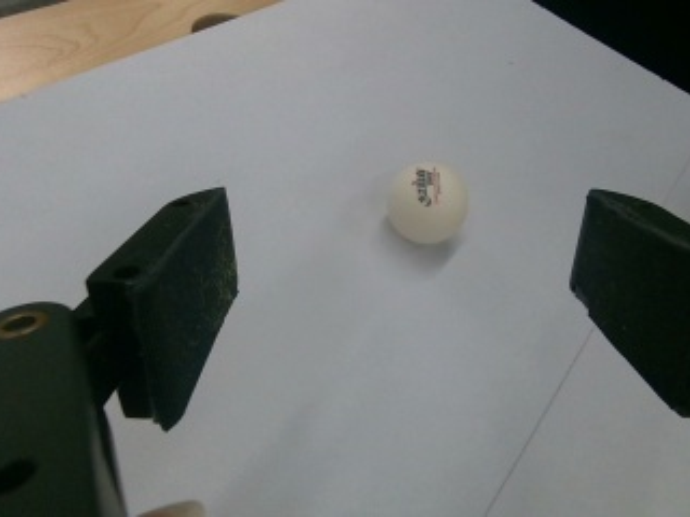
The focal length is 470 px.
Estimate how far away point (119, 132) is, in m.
0.244
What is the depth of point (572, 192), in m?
0.293
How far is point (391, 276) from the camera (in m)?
0.227
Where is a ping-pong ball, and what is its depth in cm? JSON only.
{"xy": [428, 199], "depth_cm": 21.3}
